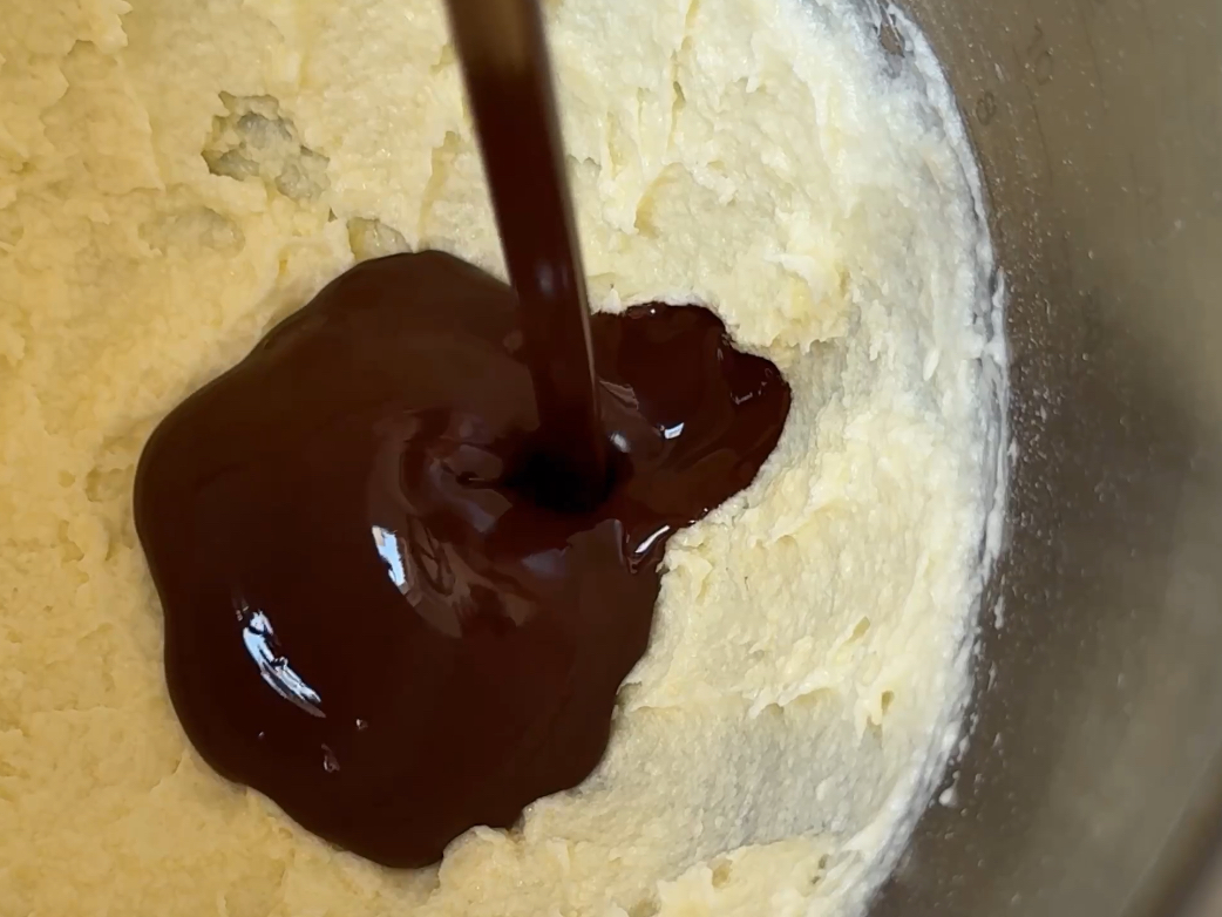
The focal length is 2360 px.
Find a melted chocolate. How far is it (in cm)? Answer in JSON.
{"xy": [428, 548], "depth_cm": 27.3}
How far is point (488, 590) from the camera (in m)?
0.273
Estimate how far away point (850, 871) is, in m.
0.275
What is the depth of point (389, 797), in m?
0.277
